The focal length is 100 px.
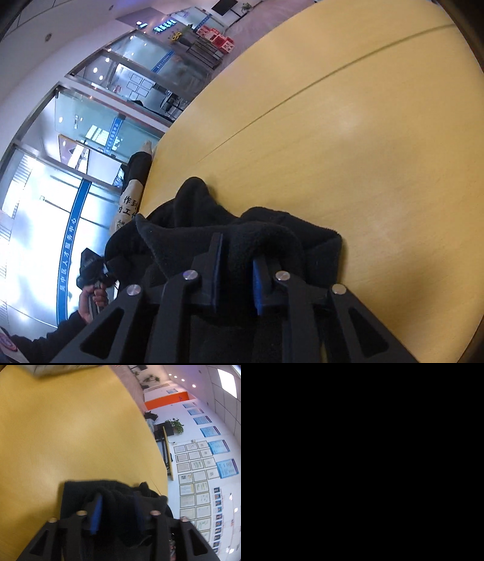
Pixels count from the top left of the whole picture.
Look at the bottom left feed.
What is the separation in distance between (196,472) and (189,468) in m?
0.191

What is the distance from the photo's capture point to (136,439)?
414mm

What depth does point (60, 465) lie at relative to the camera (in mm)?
134

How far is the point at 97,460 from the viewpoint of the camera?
204 mm

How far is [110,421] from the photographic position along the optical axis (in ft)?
0.897

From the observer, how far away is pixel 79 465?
0.162 metres

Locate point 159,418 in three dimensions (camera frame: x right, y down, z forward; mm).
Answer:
(1501, -1717, 3463)

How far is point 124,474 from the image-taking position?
28.3cm

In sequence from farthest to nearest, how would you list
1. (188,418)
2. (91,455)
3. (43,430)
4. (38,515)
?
(188,418) > (91,455) > (43,430) > (38,515)

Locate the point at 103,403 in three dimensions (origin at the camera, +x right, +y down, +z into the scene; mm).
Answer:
(-49, -175, 259)

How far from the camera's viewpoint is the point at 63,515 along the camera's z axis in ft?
0.354

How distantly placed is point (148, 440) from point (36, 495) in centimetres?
59.8

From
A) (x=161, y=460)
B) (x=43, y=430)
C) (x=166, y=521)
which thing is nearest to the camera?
(x=166, y=521)

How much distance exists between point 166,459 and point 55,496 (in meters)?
2.295

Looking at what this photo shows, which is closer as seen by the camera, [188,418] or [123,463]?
[123,463]

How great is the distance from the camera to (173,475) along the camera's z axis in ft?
6.498

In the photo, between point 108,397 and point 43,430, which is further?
point 108,397

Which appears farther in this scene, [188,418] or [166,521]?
[188,418]

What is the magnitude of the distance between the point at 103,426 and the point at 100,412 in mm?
41

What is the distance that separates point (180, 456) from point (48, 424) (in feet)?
8.657

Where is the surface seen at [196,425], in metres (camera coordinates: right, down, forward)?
(2.401, -1.225, 2.391)

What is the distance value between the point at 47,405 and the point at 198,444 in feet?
9.677

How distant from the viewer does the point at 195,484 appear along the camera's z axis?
5.449 ft
